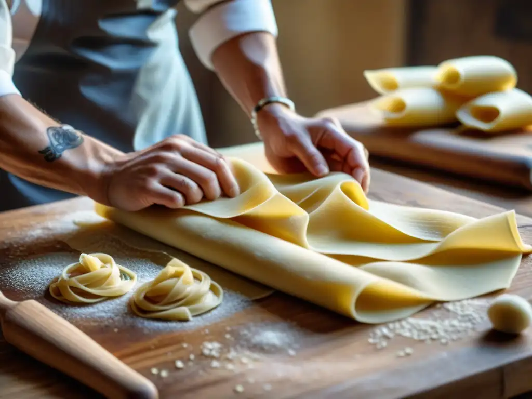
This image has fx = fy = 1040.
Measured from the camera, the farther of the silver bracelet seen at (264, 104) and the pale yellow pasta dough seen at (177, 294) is the silver bracelet.
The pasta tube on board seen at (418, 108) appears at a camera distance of 45.5 inches.
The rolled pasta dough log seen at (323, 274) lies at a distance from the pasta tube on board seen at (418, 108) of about 17.3 inches.
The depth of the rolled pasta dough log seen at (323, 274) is 30.2 inches.
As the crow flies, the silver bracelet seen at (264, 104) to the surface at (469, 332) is 16.2 inches.
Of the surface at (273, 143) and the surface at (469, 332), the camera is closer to the surface at (469, 332).
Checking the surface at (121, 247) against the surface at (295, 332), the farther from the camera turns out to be the surface at (121, 247).
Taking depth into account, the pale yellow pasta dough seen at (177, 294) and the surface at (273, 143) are 11.7 inches apart.
